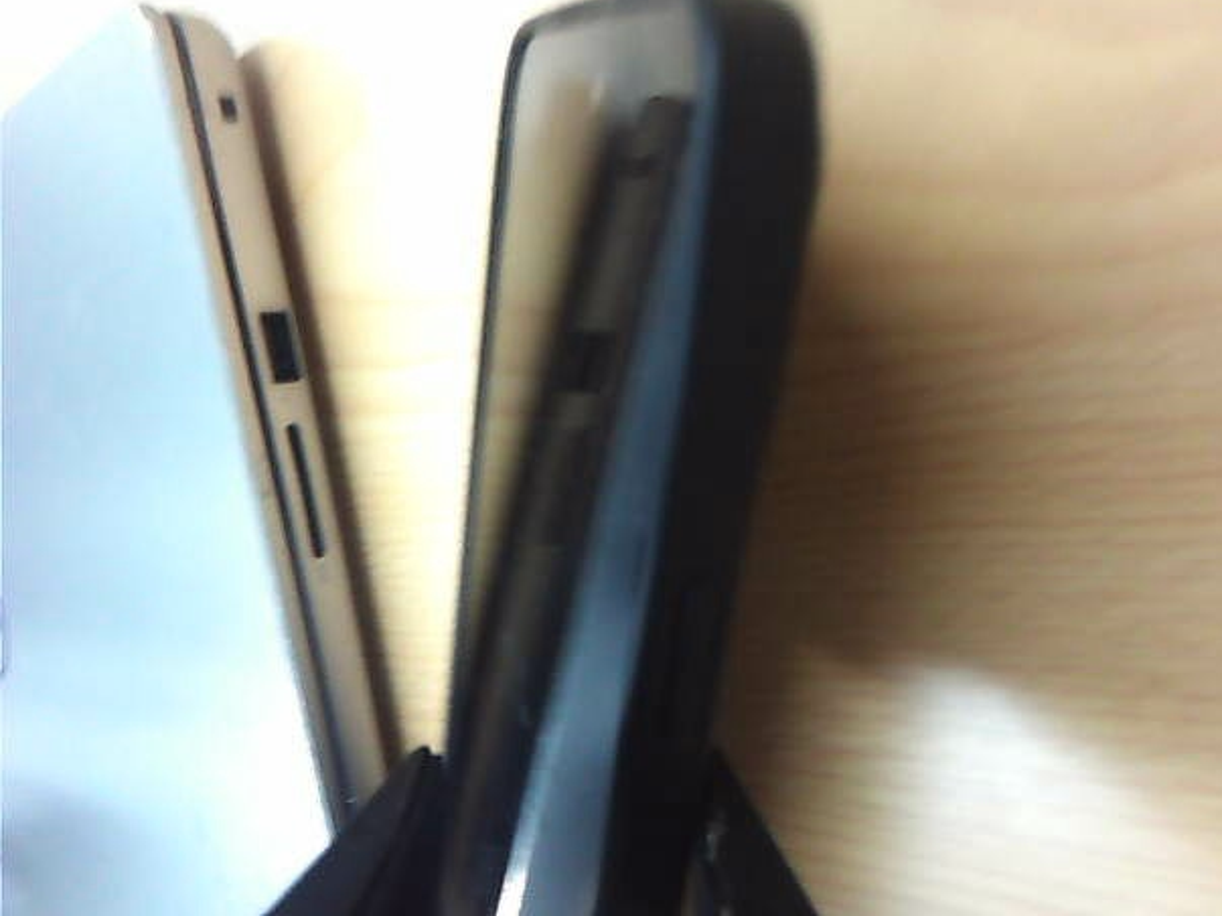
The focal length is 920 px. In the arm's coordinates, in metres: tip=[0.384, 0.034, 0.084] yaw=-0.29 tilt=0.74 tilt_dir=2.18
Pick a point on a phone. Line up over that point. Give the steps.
Phone: at (655, 165)
Spot straight below the gripper: (574, 785)
Gap right in the picture ≈ 0.013 m
Gap up in the picture ≈ 0.061 m
Picture right, in the arm's axes = (cos(yaw), sin(yaw)) = (cos(-0.29), sin(-0.29)) = (0.958, -0.286)
Picture up, in the arm's axes = (-sin(yaw), cos(yaw)) = (0.286, 0.958)
Move = gap right · picture right + gap up · picture up = 0.013 · (0.958, -0.286) + 0.061 · (0.286, 0.958) = (0.030, 0.055) m
Goal = tip + move = (0.384, 0.034) + (0.030, 0.055) = (0.414, 0.089) m
Length of the move = √(0.030² + 0.055²) = 0.063 m
Already lined up (within 0.02 m)? 0.063 ≥ 0.02, so no
